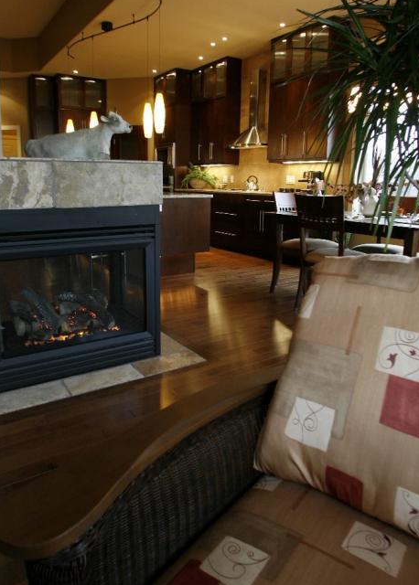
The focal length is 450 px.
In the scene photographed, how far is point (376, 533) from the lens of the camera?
2.87ft

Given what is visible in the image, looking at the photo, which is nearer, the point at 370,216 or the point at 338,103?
the point at 338,103

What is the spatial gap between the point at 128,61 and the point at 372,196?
6226 mm

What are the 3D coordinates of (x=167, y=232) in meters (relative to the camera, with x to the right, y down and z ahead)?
(-0.45, -0.65, 4.83)

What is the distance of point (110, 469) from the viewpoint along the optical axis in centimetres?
74

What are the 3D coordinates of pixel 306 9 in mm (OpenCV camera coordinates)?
(1137, -3304, 5163)

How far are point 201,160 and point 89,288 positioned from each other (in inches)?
244

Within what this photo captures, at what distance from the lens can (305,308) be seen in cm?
109

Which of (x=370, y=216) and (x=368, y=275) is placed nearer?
(x=368, y=275)

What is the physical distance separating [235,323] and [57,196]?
176 centimetres

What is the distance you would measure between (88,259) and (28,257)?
345 mm

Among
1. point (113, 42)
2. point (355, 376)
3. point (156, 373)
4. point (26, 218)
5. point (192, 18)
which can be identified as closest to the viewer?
point (355, 376)

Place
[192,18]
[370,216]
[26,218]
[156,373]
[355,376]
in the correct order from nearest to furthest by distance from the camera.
1. [355,376]
2. [26,218]
3. [156,373]
4. [370,216]
5. [192,18]

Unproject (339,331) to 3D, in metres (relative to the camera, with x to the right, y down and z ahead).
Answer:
(0.30, 0.09, 1.02)

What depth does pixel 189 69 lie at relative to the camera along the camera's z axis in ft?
26.9

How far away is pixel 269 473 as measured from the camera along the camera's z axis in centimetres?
104

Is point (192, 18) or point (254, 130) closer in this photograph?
point (192, 18)

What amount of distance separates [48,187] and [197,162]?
6.56 meters

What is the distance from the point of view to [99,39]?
6.64m

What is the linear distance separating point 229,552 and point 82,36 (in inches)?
290

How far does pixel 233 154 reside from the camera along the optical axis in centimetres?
781

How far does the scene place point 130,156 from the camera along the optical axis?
405 inches

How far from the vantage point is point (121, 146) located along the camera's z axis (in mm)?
10303
